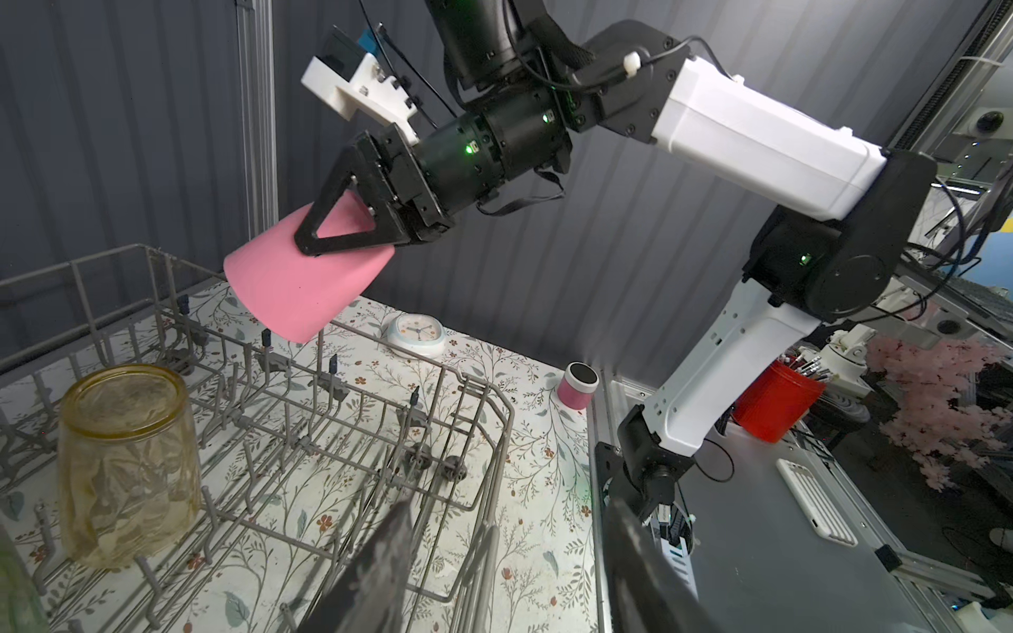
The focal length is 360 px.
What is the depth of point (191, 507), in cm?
31.4
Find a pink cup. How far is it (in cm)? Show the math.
Location: (578, 383)
Endpoints: (568, 407), (587, 365)
Span in the image = sqrt((587 - 568)**2 + (407 - 365)**2) = 46 px
Physical span ~ 8.2 cm
Depth = focal length * physical span / span in the image = 360 * 8.2 / 46 = 64.2 cm
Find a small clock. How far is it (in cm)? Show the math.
Location: (417, 333)
Endpoints: (390, 322), (446, 343)
Span in the image = sqrt((446 - 390)**2 + (343 - 322)**2) = 60 px
Physical span ~ 10.4 cm
Depth = focal length * physical span / span in the image = 360 * 10.4 / 60 = 62.4 cm
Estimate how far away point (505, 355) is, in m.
0.72
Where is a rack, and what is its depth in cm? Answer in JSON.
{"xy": [258, 436], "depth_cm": 43.8}
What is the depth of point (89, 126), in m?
0.43
